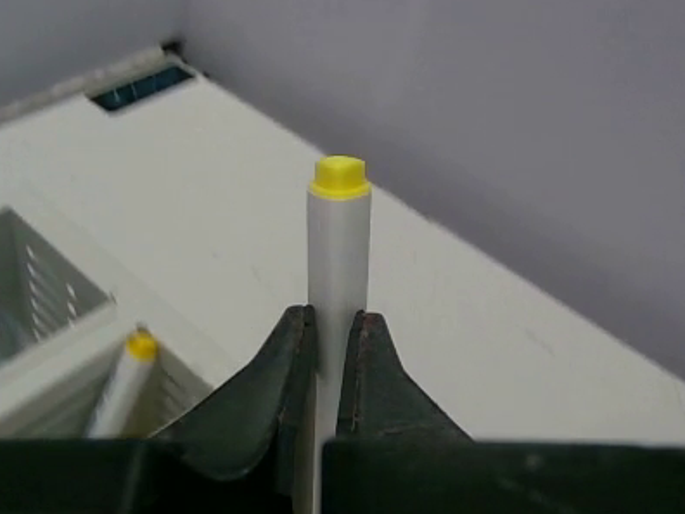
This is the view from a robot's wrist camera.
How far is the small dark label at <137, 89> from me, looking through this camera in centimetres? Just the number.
63.2
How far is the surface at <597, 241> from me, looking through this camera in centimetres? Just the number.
56.9
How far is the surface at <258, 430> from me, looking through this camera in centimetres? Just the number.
8.3
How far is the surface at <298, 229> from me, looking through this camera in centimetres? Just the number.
55.1
